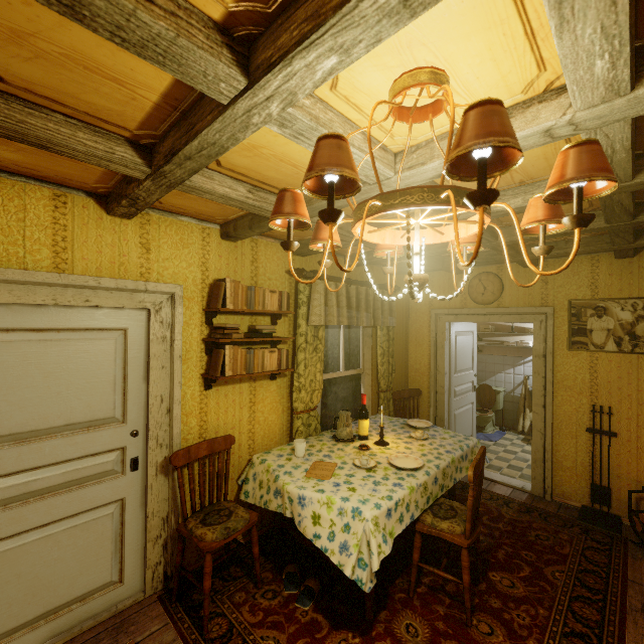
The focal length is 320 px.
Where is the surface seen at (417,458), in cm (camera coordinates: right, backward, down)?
(83, -281, 119)

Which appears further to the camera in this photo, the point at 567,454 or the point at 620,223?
the point at 567,454

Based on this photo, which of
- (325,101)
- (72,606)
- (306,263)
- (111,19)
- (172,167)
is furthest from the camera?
(306,263)

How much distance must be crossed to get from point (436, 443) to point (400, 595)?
51.2 inches

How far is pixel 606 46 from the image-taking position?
85 centimetres

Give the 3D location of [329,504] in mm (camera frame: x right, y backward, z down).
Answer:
(52, -2201, 1248)

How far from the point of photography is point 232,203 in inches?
79.3

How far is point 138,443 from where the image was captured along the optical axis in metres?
2.41

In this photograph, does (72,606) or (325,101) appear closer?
(325,101)

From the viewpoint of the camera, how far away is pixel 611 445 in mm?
3488

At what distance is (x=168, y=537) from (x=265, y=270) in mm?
2373

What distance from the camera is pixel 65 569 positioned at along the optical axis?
6.91 ft

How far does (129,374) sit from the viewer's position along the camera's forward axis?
93.1 inches

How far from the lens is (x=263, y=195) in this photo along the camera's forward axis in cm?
207

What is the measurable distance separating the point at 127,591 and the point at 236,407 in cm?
148

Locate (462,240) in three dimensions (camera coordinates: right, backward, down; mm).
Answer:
(625, -1434, -361)

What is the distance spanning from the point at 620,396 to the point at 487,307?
166cm

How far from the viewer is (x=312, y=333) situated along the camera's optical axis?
3.44 m

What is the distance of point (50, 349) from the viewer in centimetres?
205

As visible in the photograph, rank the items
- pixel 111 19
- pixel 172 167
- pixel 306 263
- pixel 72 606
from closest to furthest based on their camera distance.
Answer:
pixel 111 19
pixel 172 167
pixel 72 606
pixel 306 263

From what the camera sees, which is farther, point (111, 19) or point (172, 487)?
point (172, 487)

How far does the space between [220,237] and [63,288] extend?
3.93ft

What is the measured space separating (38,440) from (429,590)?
117 inches
